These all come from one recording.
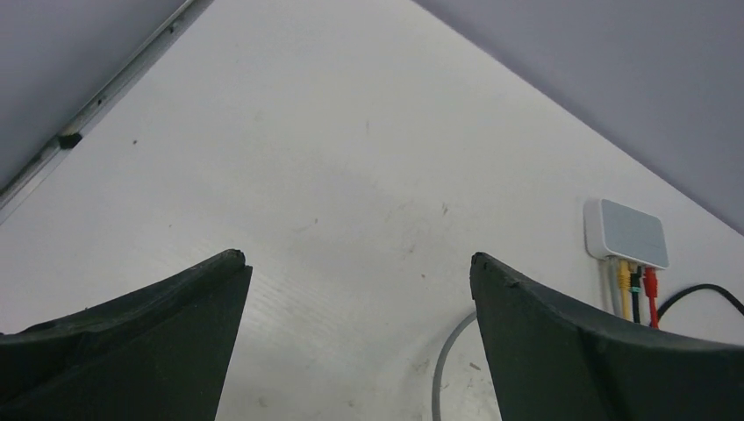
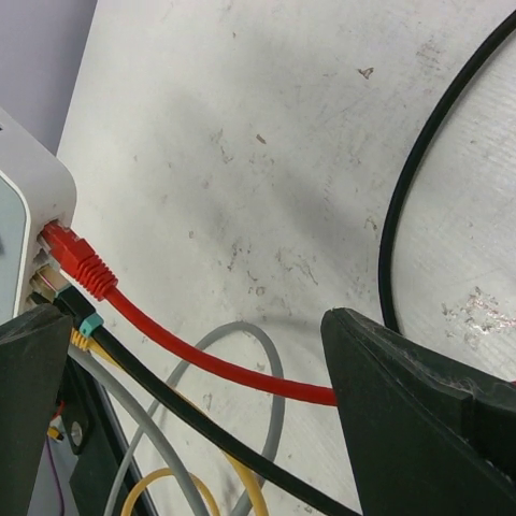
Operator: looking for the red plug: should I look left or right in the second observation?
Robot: left
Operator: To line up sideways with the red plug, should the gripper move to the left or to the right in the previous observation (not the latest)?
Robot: right
